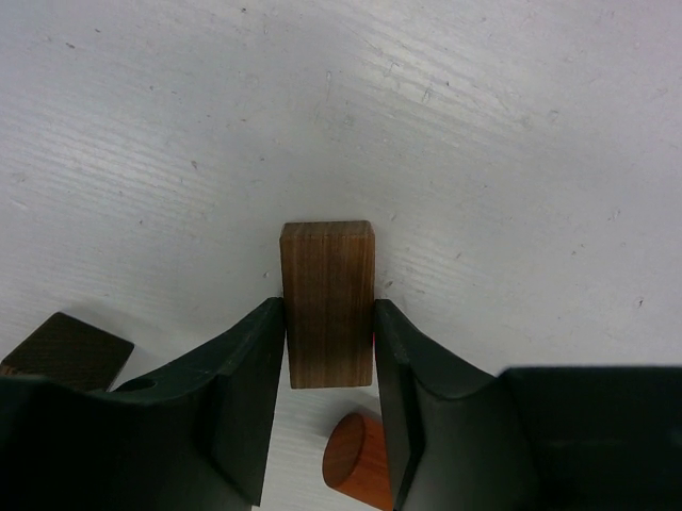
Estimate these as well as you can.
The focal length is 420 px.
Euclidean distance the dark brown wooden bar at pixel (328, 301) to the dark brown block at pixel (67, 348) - 8.9cm.
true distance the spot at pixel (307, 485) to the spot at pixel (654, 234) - 18.2cm.
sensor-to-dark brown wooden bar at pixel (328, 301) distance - 13.7cm.
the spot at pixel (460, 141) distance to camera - 13.9cm.
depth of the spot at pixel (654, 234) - 15.9cm.
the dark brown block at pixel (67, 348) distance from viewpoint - 13.8cm.
